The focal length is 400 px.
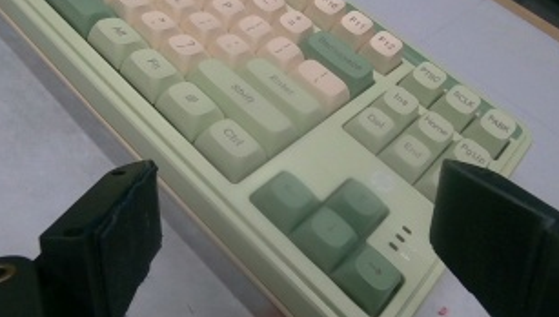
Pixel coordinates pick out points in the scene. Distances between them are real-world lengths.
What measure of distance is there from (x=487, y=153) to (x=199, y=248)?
127mm

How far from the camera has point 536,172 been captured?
0.24m

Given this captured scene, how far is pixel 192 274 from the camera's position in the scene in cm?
13.8

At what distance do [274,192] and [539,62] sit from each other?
0.30m

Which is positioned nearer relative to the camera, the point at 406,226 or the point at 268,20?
the point at 406,226

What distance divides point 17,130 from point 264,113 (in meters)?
0.10

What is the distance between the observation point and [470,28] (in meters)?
0.34

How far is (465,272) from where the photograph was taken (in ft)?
0.29

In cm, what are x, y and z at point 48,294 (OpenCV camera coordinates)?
(-3.8, 2.3, 6.3)

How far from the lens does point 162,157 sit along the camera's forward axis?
145 mm

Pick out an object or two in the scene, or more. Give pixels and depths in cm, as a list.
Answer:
- green arrow keys (330, 223): 13.3 cm

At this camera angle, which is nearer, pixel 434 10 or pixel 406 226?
pixel 406 226

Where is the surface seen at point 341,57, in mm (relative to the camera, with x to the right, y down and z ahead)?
(29, -47, 189)

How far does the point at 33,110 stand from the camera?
162 mm

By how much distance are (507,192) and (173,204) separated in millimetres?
114

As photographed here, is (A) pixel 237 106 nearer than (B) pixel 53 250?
No

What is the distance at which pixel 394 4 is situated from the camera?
1.065 ft

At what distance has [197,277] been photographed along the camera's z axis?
13.8 cm
